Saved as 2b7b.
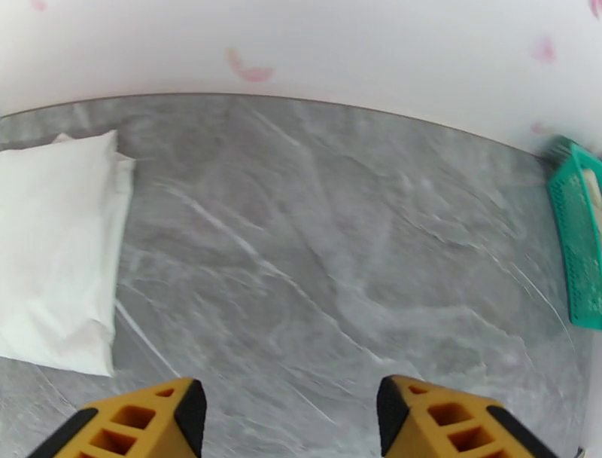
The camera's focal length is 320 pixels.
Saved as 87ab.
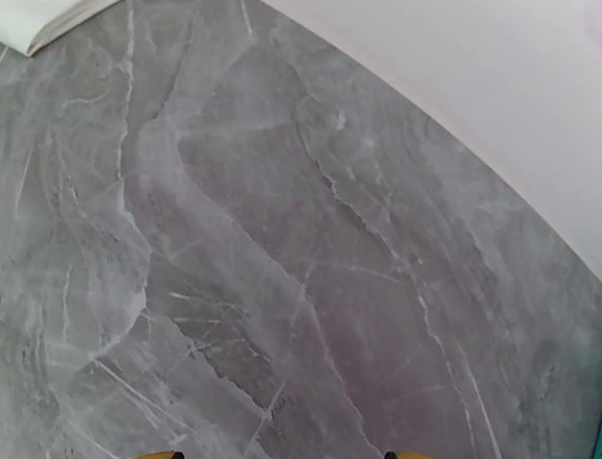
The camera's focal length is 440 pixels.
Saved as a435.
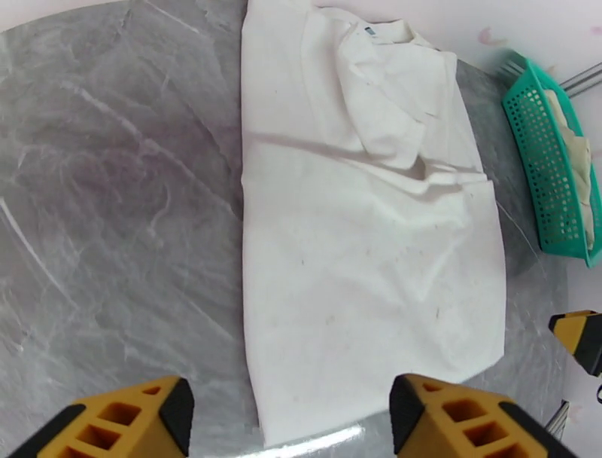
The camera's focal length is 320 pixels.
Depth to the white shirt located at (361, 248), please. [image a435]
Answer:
Around 25.1 cm.
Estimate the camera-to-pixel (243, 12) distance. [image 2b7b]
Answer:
About 22.9 cm.
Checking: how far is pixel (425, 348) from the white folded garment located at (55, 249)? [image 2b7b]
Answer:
About 37.4 cm, straight-line.
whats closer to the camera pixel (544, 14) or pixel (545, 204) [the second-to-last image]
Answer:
Looks like pixel (544, 14).
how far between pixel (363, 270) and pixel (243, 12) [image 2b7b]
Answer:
About 27.4 cm, straight-line.
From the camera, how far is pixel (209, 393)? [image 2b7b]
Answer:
Depth: 24.5 cm.
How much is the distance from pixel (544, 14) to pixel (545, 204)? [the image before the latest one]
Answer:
They're about 20.2 cm apart.
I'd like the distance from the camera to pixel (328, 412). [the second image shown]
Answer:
Roughly 24.7 cm from the viewpoint.
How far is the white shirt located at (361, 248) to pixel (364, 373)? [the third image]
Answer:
That's roughly 10.1 cm.
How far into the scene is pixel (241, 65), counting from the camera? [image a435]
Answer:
Close to 25.7 cm.
